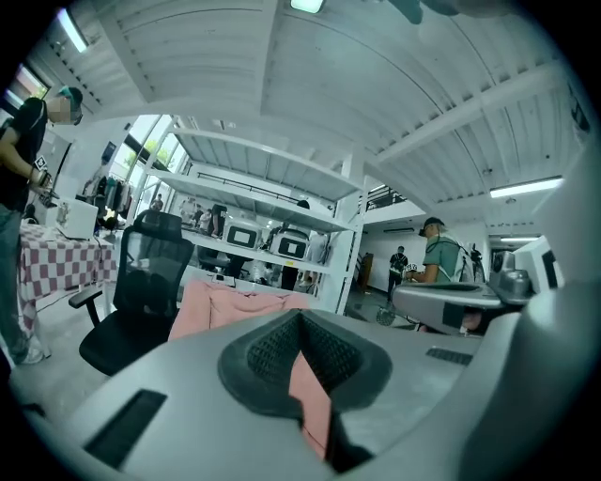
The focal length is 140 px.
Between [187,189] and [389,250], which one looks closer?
[187,189]

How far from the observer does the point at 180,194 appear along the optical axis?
1.262 m

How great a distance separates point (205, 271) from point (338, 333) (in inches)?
63.80

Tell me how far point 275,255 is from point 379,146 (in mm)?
2156

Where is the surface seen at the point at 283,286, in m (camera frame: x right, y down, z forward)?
(-0.214, 0.633, 1.929)

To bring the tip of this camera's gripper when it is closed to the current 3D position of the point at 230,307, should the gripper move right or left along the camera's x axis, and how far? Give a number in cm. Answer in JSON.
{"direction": "left", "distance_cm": 31.7}

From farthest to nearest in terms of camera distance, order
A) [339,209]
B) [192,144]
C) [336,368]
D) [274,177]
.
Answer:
[339,209] → [274,177] → [192,144] → [336,368]

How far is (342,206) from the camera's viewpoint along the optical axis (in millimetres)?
1722

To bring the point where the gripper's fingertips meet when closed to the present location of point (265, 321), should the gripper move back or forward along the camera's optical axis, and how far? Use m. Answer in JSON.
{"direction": "back", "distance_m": 0.024}

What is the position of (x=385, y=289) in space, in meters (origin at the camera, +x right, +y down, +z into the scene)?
(3.032, 1.713, 4.375)

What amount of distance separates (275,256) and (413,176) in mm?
2820

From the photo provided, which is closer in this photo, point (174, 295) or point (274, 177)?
point (174, 295)

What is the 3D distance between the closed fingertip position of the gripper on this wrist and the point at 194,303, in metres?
0.604

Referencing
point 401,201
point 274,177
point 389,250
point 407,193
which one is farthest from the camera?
point 389,250

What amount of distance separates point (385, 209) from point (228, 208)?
459.7cm

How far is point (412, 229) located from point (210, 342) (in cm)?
537.6

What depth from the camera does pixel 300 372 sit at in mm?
500

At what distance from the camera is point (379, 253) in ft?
16.137

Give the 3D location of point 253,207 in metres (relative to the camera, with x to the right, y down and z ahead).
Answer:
(-0.444, -0.330, 1.339)

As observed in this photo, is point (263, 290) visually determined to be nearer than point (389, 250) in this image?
Yes

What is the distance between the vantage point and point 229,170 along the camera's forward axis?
1443 millimetres

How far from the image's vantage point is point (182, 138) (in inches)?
34.85

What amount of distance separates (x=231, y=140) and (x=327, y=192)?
3.620 feet

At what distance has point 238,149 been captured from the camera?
1.058 meters

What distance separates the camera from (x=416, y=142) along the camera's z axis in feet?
3.988

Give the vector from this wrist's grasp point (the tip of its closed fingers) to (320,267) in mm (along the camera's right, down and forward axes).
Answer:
(170, 159, 1009)

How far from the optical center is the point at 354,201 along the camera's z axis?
1.609m
